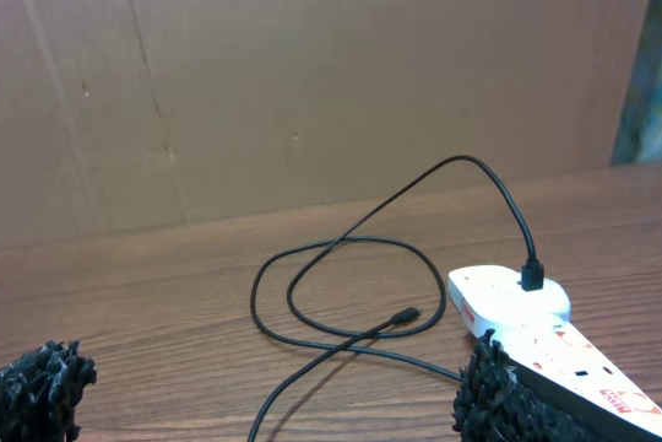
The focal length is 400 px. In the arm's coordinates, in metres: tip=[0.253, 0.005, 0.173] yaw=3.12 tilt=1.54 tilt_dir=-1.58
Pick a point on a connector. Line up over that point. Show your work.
Connector: at (532, 271)
Going straight down, the gripper lands: below the picture
Gap right in the picture ≈ 0.167 m
Gap up in the picture ≈ 0.169 m
Picture right, in the arm's axes = (cos(yaw), sin(yaw)) = (cos(3.12), sin(3.12)) = (-1.000, 0.022)
Picture up, in the arm's axes = (-sin(yaw), cos(yaw)) = (-0.022, -1.000)
Move = gap right * picture right + gap up * picture up = 0.167 * (-1.000, 0.022) + 0.169 * (-0.022, -1.000) = (-0.171, -0.165) m
Goal = tip + move = (0.253, 0.005) + (-0.171, -0.165) = (0.082, -0.160) m
Distance to move = sqrt((-0.171)^2 + (-0.165)^2) = 0.238 m
Lined up already (within 0.02 m)? 0.238 >= 0.02, so no
